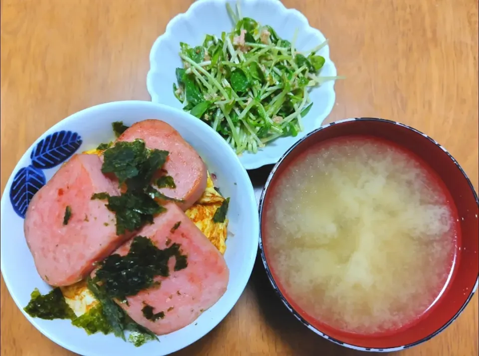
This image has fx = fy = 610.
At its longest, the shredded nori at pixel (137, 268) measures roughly 2 inches.
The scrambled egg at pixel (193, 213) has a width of 4 inches.
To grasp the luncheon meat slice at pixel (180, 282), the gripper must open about 2 inches.
